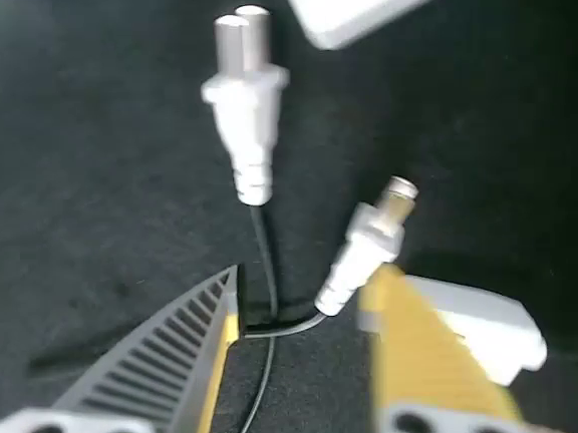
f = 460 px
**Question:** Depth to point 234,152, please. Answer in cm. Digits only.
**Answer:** 12.8

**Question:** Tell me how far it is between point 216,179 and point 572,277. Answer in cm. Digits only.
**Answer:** 13.6

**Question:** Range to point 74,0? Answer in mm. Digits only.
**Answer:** 114

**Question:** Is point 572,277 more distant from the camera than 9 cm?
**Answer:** Yep.

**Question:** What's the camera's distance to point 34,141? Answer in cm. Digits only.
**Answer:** 13.3

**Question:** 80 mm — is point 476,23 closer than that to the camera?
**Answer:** Nope.

